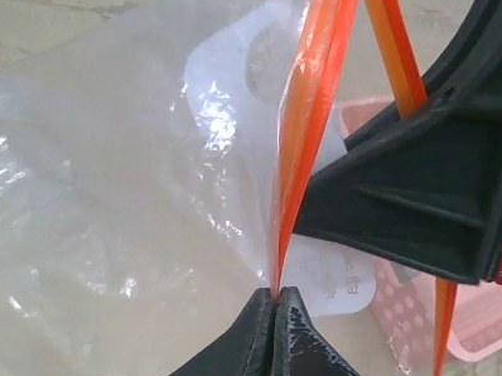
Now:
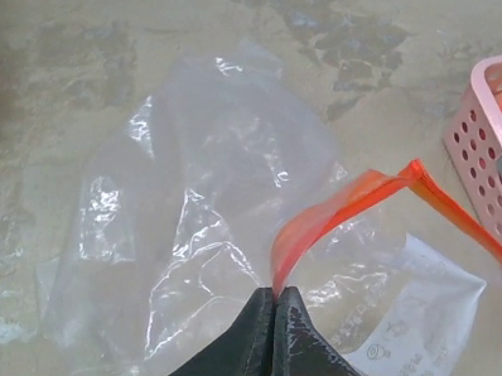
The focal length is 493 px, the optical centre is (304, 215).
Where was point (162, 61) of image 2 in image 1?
[37, 82]
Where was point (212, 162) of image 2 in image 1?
[90, 181]
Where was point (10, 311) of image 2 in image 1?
out of view
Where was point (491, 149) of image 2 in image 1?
hidden
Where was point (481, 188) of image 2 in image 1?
hidden
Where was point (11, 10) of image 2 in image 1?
out of view
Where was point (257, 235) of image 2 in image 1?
[136, 252]
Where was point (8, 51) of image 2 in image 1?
out of view
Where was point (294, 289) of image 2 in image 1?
on the gripper
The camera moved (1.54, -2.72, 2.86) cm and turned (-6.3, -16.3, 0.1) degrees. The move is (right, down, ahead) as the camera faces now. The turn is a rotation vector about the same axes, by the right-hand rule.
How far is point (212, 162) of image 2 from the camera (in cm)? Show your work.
Match in image 1: (90, 181)
Lens distortion: small
With the camera's turn undone = (90, 181) rotated by (6.3, 16.3, -0.1) degrees = (240, 131)
Parallax in y = 131 - 162 = -31 px
Pixels from centre = 131 - 215 = -84 px
Depth = (focal length * move down - pixels from centre * move ahead) / parallax = (493 * (-2.72) - (-84) * 2.86) / (-31) = (-1340.96 - (-240.24)) / (-31) = -1100.72 / (-31) = 35.5 cm
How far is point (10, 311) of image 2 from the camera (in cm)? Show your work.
Match in image 1: out of view, so can't triangulate
Estimated depth ~ 30.2 cm
